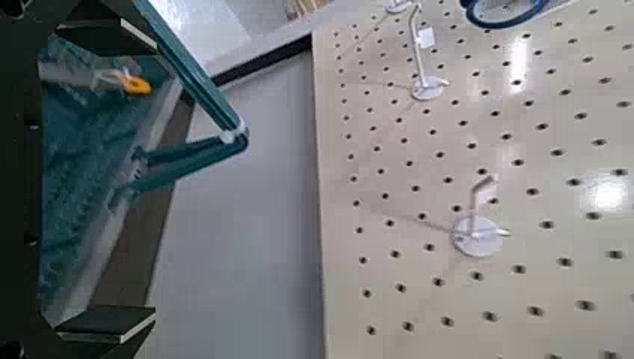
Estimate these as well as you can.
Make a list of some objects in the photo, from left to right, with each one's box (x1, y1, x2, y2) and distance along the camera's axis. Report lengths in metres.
beige pegboard: [313, 0, 634, 359], 0.286 m
white pegboard hook: [452, 175, 511, 257], 0.255 m

